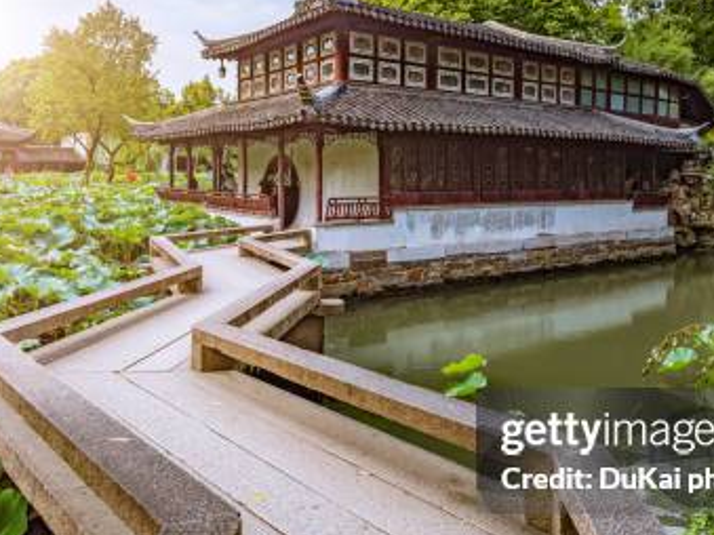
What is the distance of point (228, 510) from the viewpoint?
1.78 m

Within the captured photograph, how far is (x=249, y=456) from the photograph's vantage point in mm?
3033

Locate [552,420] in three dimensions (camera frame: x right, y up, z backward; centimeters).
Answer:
(63, -49, -237)

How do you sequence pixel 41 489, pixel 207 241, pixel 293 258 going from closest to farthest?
pixel 41 489 < pixel 293 258 < pixel 207 241

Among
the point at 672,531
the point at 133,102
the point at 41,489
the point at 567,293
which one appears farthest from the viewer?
the point at 133,102

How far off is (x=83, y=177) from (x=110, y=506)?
30.1m

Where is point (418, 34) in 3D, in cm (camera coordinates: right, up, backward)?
(137, 519, -1702)

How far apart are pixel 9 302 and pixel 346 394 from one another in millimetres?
3894

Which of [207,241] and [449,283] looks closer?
[207,241]

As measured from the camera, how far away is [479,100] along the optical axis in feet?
59.6

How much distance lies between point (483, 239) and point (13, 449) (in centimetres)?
1451

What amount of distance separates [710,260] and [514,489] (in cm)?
1977

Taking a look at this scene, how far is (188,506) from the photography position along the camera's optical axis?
1.83 m

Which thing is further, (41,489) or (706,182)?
(706,182)

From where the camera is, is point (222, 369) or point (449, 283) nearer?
point (222, 369)

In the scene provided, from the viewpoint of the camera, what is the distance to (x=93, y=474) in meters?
2.22

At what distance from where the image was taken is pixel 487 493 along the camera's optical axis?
258 cm

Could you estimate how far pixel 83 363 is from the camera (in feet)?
14.8

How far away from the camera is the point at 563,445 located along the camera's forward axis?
225cm

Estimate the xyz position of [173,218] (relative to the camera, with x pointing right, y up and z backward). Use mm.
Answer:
(-3256, 867, -13355)

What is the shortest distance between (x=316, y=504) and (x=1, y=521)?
3.31 feet

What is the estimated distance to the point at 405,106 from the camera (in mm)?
15645

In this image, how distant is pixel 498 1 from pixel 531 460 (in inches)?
1027
